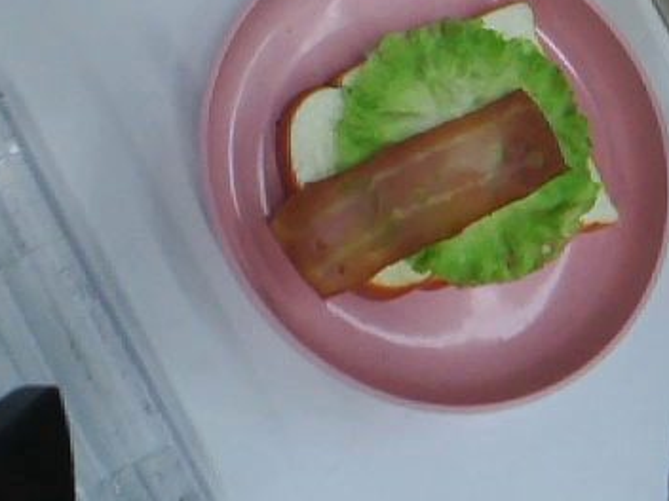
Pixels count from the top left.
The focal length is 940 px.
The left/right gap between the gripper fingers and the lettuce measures 3 cm to the right.
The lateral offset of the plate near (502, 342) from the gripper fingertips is 6 cm to the right.
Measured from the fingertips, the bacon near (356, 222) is 24 cm away.
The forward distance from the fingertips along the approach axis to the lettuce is 29 cm.
